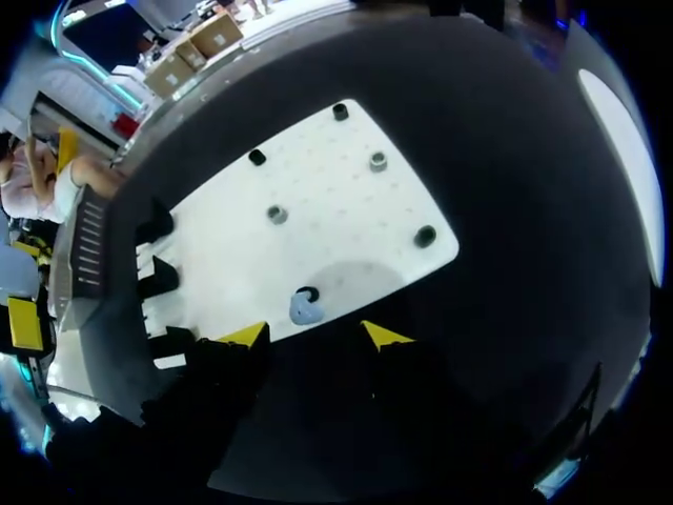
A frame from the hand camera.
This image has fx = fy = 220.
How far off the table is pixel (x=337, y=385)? 0.0cm.
